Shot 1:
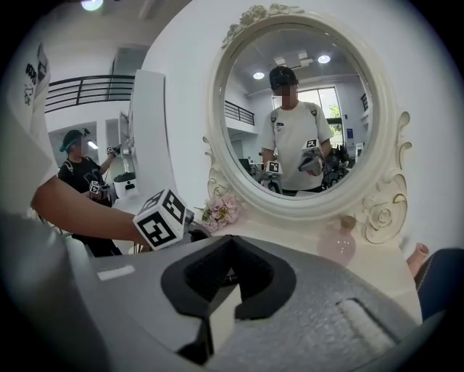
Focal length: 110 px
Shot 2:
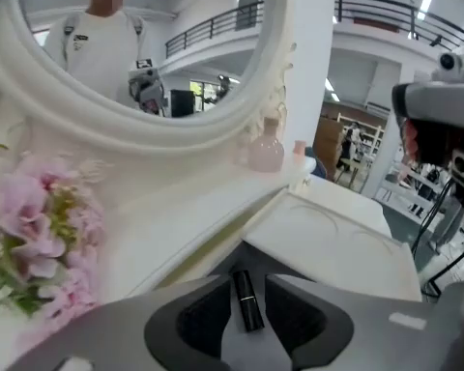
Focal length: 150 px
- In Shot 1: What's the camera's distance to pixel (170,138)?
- ~755 mm.
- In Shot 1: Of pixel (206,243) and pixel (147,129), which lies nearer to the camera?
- Pixel (206,243).
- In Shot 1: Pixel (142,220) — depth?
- ~134 mm.
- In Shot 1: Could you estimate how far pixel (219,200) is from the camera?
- ~358 mm.
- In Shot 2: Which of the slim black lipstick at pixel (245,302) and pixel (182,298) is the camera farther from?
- The slim black lipstick at pixel (245,302).
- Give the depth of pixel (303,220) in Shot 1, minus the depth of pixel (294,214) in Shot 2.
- 36 mm.
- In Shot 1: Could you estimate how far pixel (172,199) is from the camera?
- ~180 mm.
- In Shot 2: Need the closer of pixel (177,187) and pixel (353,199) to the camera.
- Pixel (177,187).
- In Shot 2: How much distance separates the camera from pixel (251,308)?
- ~130 mm.
